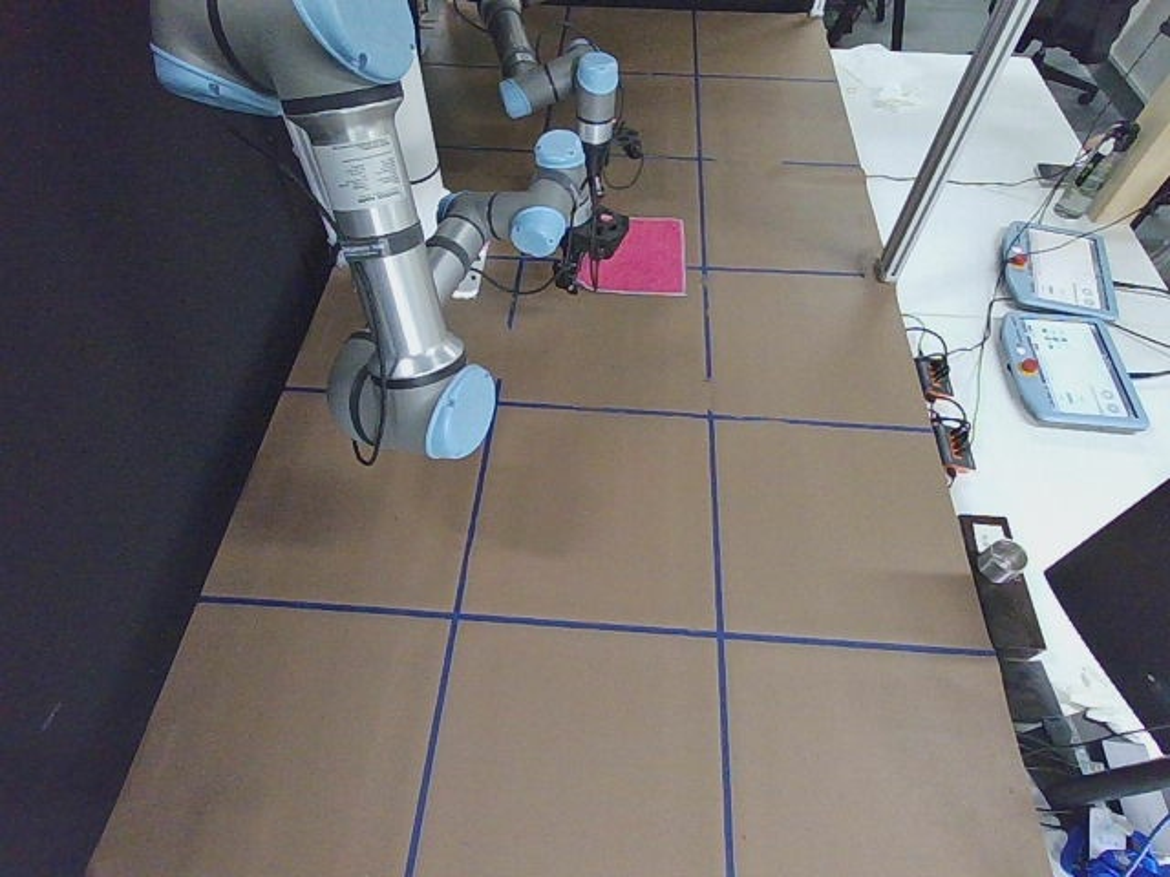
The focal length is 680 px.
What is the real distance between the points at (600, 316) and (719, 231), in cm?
39.0
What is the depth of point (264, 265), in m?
1.34
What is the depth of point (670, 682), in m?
0.97
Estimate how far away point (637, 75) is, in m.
1.94
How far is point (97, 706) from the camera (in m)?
0.98
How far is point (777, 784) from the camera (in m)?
0.89
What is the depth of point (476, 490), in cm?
115.1
